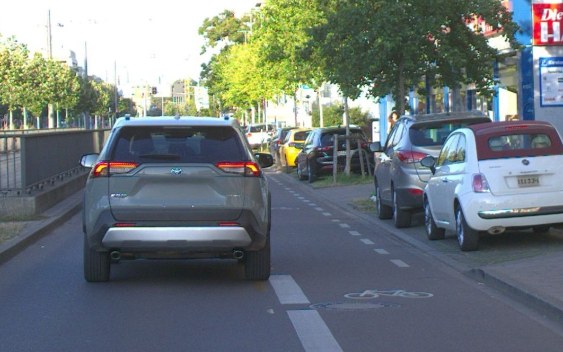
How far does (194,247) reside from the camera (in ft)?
55.7

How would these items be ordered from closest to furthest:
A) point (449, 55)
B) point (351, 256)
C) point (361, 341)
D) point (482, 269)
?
point (361, 341), point (482, 269), point (351, 256), point (449, 55)

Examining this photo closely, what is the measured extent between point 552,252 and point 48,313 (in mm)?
7258

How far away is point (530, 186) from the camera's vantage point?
21.2 meters

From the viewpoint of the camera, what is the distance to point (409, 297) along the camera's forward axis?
53.2ft

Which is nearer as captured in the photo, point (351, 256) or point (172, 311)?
point (172, 311)

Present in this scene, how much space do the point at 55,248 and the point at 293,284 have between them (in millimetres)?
6109

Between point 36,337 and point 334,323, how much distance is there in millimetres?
2328

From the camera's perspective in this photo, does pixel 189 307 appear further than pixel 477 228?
No

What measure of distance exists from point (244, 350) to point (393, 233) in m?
13.4

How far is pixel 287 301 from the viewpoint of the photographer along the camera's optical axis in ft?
52.0

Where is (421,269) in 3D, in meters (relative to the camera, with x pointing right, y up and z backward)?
(1.49, -0.99, -19.31)

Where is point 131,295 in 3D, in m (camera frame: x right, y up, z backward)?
(-1.37, -1.08, -16.69)

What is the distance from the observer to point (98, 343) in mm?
12955

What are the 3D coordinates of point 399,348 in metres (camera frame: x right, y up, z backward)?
(0.82, -1.18, -12.52)

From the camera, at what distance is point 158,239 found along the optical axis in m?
16.9

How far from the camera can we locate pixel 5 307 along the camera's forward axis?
15.5 metres

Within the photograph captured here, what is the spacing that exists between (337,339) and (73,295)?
4142 millimetres

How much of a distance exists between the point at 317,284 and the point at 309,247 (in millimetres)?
5462

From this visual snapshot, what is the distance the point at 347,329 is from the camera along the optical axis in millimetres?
13772

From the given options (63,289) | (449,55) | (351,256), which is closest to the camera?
(63,289)

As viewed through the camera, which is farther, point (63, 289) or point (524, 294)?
point (63, 289)

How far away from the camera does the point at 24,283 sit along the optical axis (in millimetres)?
17814
